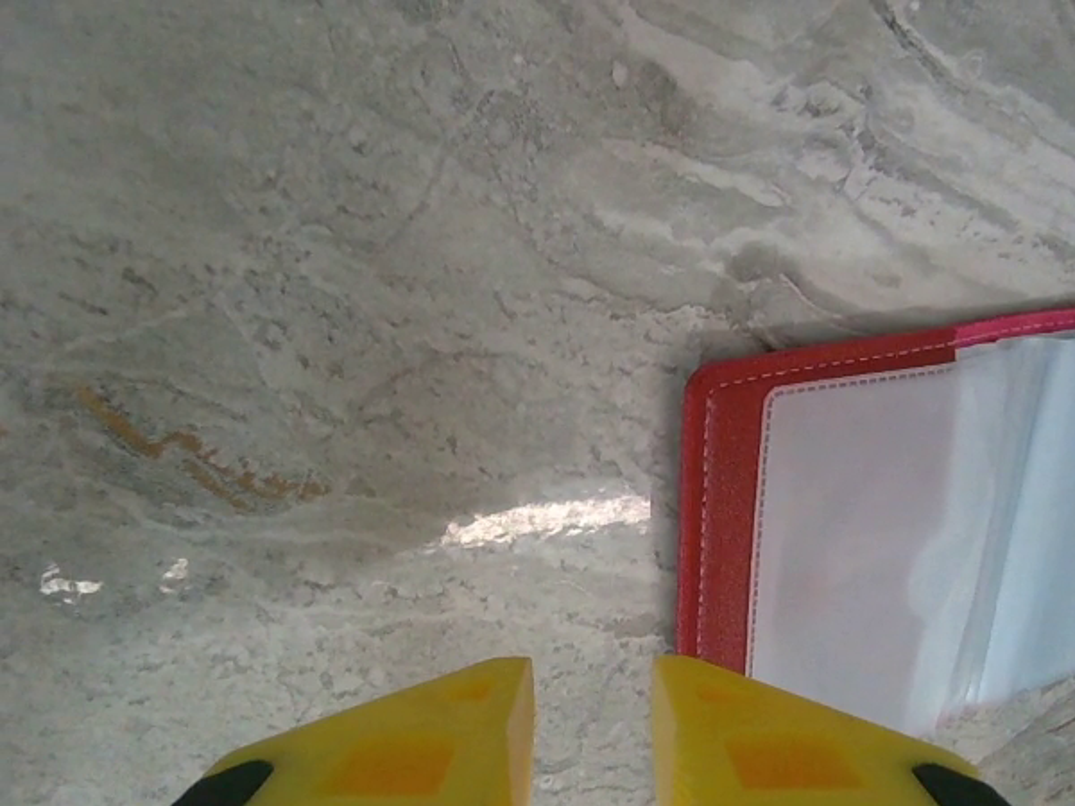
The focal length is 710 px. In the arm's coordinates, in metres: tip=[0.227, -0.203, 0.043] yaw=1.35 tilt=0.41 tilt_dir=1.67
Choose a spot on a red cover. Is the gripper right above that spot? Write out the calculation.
Red cover: at (726, 393)
Spot straight below the gripper: (520, 580)
Offset right in the image ≈ 0.035 m
Offset up in the image ≈ 0.030 m
Image right, in the arm's axes = (cos(yaw), sin(yaw)) = (cos(1.35), sin(1.35)) = (0.219, 0.976)
Image up, in the arm's axes = (-sin(yaw), cos(yaw)) = (-0.976, 0.219)
Move = offset right × image right + offset up × image up = 0.035 × (0.219, 0.976) + 0.030 × (-0.976, 0.219) = (-0.022, 0.041) m
New position = tip + move = (0.227, -0.203) + (-0.022, 0.041) = (0.205, -0.162) m
Distance to move = √((-0.022)² + 0.041²) = 0.047 m
Lined up (within 0.02 m)? 0.047 ≥ 0.02, so no
